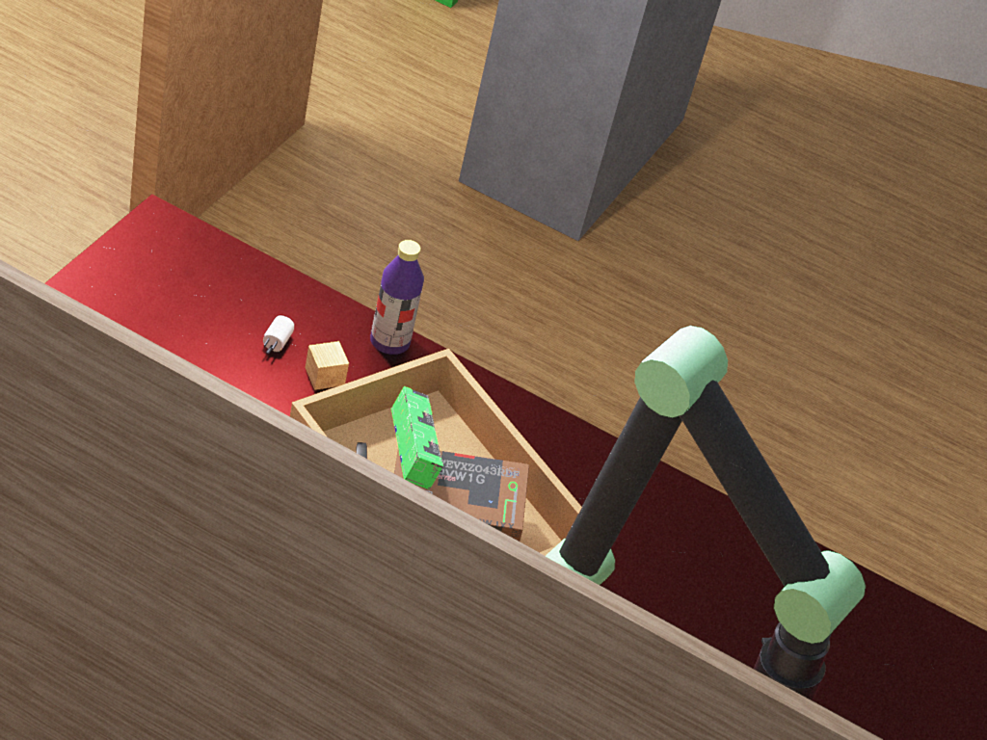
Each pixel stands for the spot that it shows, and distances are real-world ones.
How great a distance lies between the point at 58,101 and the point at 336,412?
1846 mm

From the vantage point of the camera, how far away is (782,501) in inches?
85.83

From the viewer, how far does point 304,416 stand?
2659mm

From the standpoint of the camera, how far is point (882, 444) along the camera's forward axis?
401.3 centimetres

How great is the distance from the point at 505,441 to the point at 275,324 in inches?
15.30

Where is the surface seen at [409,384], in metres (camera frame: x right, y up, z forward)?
(-0.120, -0.021, 2.791)

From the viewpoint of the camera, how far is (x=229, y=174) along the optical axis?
4.16m

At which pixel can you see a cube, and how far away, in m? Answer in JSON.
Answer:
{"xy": [327, 365], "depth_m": 2.778}

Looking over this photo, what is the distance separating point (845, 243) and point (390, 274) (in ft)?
6.31

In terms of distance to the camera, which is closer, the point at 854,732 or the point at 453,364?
the point at 854,732

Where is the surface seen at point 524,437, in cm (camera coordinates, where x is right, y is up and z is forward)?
(4.5, -9.8, 281.4)

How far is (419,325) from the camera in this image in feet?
13.15

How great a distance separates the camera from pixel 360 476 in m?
1.96

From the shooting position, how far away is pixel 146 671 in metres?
2.36

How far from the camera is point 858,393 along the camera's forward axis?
13.484 ft

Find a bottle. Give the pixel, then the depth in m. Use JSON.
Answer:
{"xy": [398, 301], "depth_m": 2.810}

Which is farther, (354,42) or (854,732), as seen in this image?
(354,42)

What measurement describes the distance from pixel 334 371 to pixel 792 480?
1.39 metres
